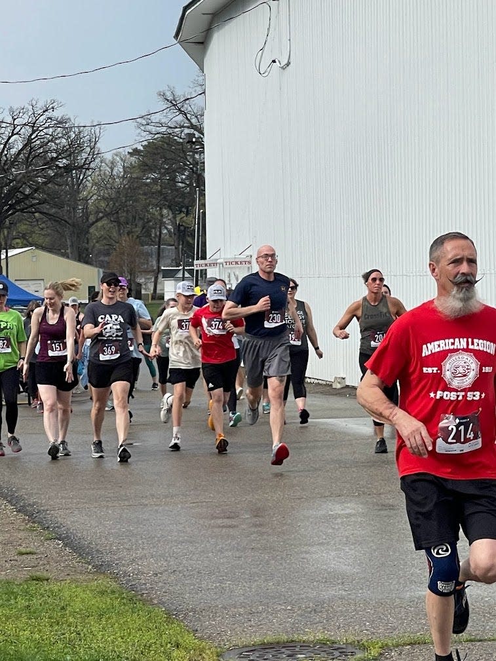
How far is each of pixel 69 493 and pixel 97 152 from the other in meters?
47.5

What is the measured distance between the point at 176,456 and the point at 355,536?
475 cm

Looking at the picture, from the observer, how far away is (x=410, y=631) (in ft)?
17.9

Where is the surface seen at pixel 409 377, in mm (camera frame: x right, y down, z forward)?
(693, 203, 4914)

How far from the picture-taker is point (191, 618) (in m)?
5.84

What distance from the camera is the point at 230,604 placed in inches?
240

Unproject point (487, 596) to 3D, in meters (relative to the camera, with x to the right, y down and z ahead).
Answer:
(1.29, 1.43, 6.16)

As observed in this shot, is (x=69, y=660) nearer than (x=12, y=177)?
Yes

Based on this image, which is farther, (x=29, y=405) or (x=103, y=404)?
(x=29, y=405)

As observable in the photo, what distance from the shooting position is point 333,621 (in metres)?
5.71

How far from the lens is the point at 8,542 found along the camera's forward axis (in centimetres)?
800

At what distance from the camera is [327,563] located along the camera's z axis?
709 cm

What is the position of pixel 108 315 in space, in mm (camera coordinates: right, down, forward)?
(-1492, -161, 12219)

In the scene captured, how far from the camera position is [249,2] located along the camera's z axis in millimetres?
28391

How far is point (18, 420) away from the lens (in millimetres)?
17750

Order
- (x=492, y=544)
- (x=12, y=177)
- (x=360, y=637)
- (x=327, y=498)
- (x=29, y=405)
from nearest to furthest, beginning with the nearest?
(x=492, y=544) < (x=360, y=637) < (x=327, y=498) < (x=29, y=405) < (x=12, y=177)

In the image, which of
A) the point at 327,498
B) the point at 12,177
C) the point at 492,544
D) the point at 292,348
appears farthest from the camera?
the point at 12,177

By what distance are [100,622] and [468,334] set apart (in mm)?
2311

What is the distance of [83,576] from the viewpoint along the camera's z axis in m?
6.84

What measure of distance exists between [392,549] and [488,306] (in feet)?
9.62

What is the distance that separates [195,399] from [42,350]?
804 centimetres

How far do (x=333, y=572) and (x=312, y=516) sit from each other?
5.90 feet

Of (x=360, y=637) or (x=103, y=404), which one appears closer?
(x=360, y=637)
